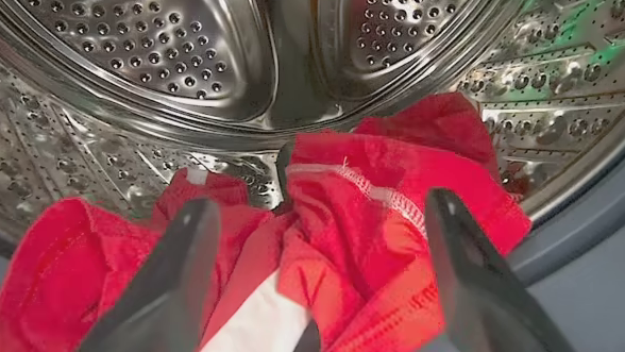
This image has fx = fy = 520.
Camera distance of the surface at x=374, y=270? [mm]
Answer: 191 mm
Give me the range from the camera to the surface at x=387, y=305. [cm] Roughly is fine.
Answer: 19 cm
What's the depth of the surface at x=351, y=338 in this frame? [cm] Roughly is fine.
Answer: 19 cm
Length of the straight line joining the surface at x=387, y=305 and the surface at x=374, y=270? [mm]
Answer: 13 mm
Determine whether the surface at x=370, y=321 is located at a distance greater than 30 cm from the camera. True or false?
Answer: false
